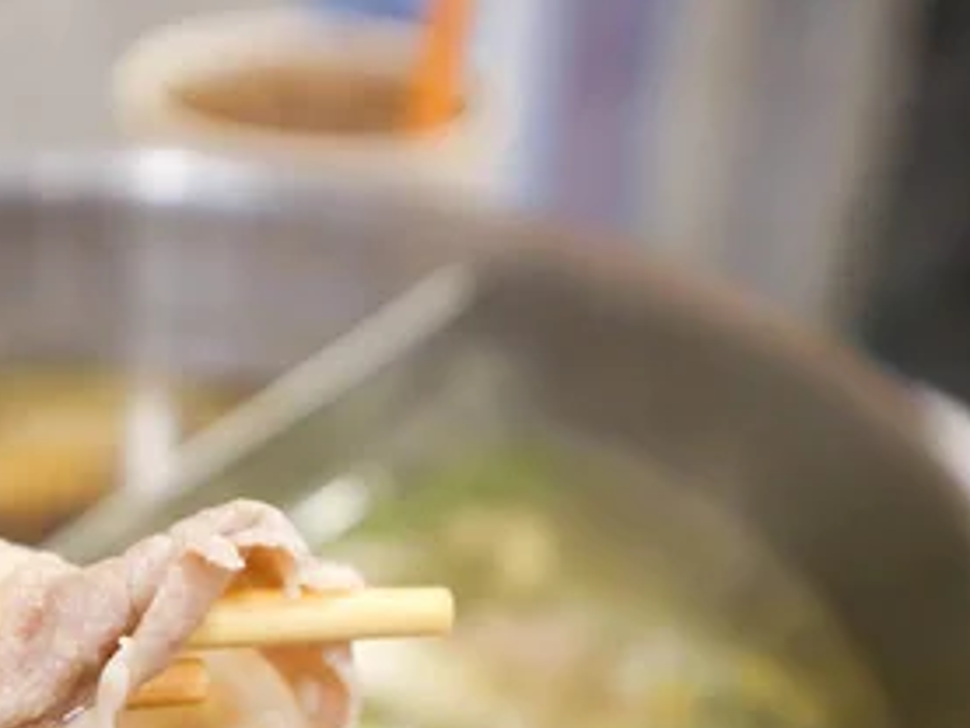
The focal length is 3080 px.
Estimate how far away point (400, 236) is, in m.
0.716
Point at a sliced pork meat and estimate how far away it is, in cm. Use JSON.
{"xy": [54, 666], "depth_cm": 42.1}
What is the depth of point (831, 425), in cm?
64.6
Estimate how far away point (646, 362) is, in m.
0.696
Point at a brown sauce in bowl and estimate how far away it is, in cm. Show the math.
Location: (302, 99)
Edges: (173, 96), (407, 103)
Size in pixels = √((407 - 173)² + (103 - 96)²) = 234 px
True size ≈ 5.9 cm
Depth = focal length × true size / size in pixels = 3080 × 5.9 / 234 = 77.7 cm
